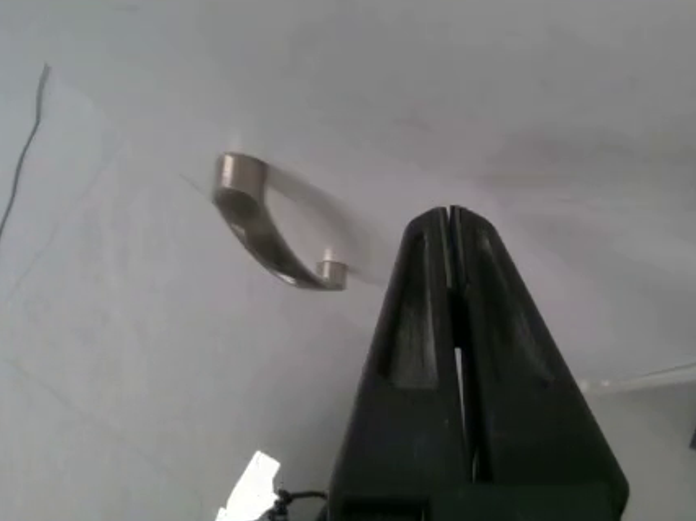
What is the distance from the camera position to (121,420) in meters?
1.012

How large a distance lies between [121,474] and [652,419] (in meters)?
0.897

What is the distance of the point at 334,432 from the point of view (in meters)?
0.898

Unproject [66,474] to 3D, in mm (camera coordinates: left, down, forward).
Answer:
(499, 383, 1017)

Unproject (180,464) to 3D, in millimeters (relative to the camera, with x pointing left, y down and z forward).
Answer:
(287, 353, 962)

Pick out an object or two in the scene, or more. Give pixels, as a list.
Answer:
- handle [276, 240]

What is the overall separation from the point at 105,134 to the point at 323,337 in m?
0.662

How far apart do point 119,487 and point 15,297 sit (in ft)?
1.456

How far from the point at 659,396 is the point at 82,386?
1006 mm

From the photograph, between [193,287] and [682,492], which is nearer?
[682,492]

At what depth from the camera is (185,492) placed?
0.949m

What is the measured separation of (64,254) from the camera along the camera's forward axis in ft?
3.699

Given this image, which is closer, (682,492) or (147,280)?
(682,492)

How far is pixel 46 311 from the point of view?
1108mm

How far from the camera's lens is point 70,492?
100.5 cm

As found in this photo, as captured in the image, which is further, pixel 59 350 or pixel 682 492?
pixel 59 350

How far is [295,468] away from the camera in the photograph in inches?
35.62

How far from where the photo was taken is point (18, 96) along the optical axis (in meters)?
1.277
